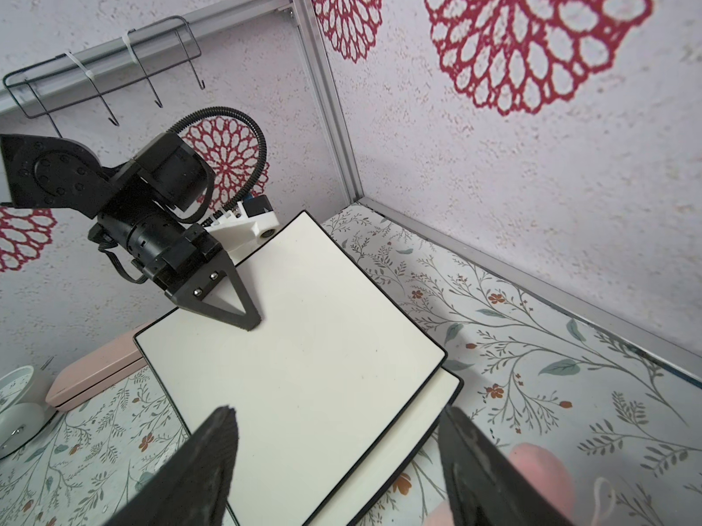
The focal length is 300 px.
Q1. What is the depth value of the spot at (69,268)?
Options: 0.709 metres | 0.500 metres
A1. 0.500 metres

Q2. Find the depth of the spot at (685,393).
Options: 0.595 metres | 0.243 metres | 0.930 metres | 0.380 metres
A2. 0.243 metres

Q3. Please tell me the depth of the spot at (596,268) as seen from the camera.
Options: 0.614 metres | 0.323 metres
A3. 0.323 metres

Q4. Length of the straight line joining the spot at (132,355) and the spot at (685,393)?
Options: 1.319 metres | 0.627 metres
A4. 0.627 metres

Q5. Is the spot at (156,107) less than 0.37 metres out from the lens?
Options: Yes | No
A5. No

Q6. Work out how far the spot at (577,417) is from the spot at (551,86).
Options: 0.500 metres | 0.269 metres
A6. 0.269 metres

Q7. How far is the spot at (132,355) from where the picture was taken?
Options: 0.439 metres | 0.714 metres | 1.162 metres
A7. 0.439 metres

